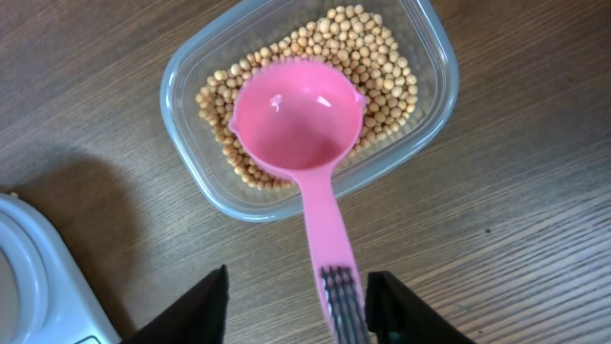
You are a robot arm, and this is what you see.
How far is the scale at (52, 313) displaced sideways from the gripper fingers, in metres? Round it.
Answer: Roughly 0.21 m left.
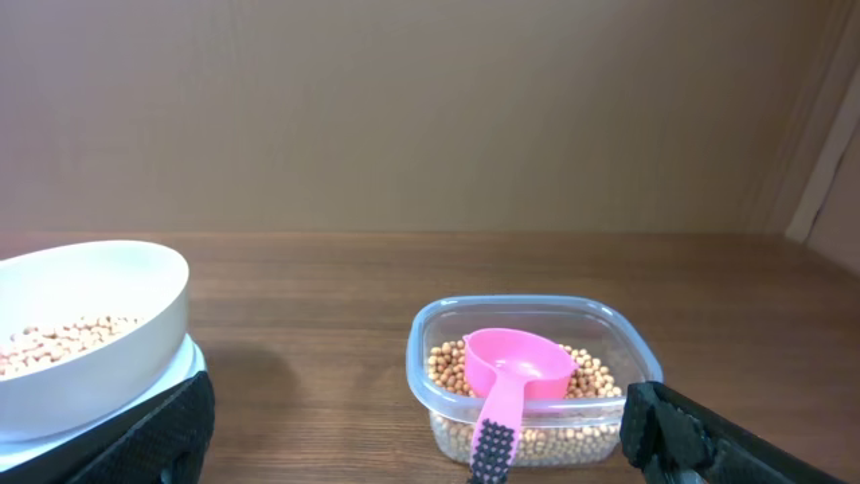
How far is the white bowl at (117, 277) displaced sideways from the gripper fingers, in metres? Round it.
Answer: Roughly 0.26 m left.
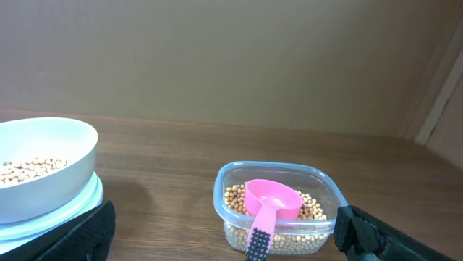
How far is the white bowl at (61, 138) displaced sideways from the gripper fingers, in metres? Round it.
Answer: Roughly 0.26 m left.
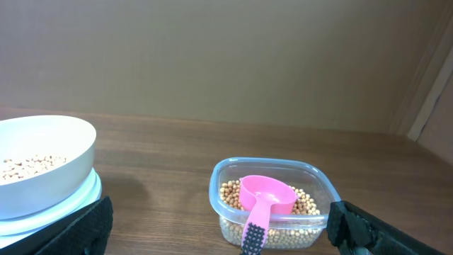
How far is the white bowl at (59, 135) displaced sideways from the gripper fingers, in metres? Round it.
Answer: Roughly 0.26 m left.
